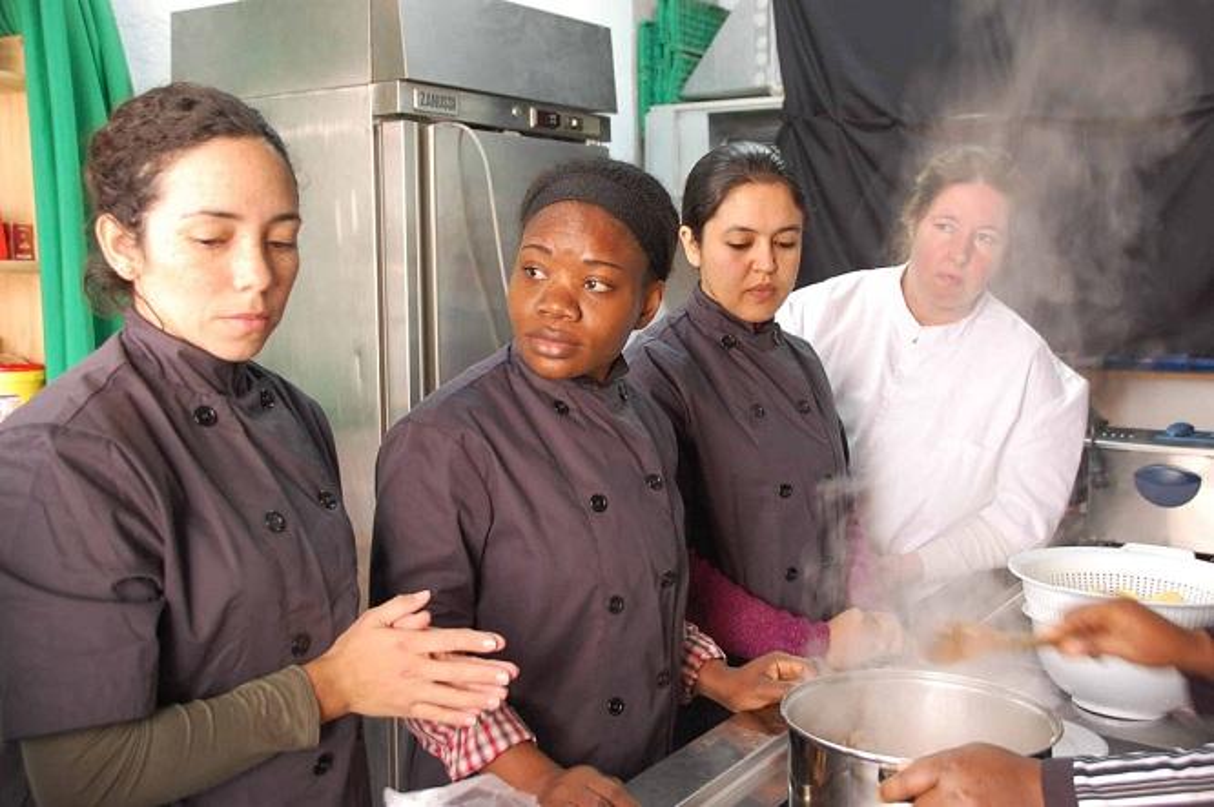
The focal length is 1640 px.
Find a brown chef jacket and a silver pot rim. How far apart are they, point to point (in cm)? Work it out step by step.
Brown chef jacket: at (547, 551), depth ≈ 167.2 cm
Silver pot rim: at (901, 678), depth ≈ 162.1 cm
Offset across the image ≈ 37.3 cm
Depth offset = 167.2 - 162.1 = 5.1 cm
Distance = sqrt(offset across the image^2 + depth offset^2) = sqrt(37.3^2 + 5.1^2) = 37.6 cm
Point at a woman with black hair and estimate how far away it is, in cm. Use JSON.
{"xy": [755, 425], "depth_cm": 204.6}
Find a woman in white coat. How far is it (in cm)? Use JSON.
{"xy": [948, 387], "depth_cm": 242.1}
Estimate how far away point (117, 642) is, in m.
1.41
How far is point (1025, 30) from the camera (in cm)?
285.0
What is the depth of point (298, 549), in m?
1.55
